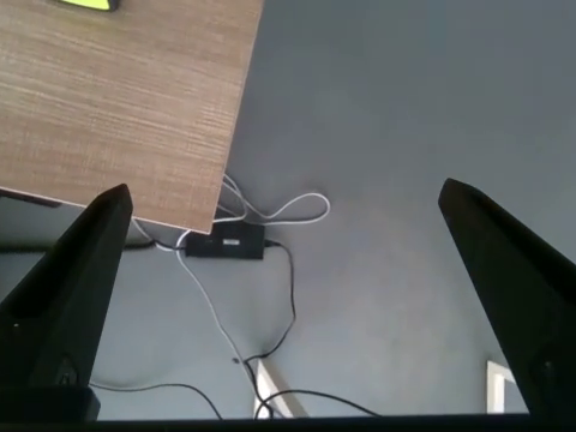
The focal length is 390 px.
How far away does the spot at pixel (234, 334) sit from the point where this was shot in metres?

1.046 metres

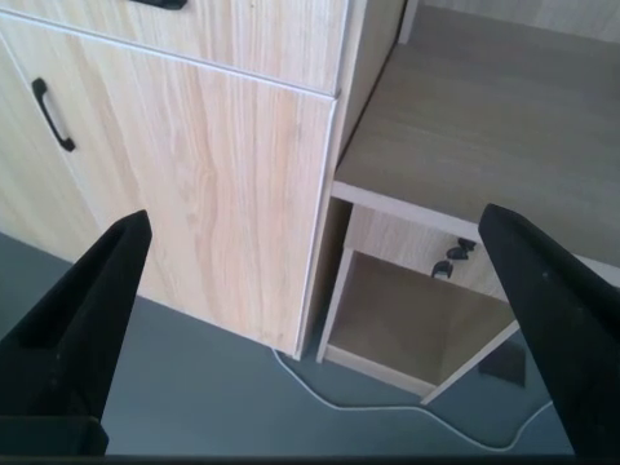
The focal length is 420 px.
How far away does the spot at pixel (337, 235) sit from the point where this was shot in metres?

0.722 metres

